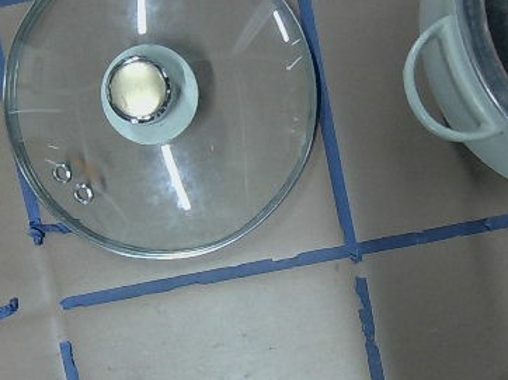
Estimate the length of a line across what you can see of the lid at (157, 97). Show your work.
Real size: about 23.9 cm
Endpoints: (4, 97), (315, 97)
Apparent size = 315 - 4 = 311 px
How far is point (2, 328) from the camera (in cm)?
52.1
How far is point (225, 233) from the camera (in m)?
0.505
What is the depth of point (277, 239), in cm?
50.3
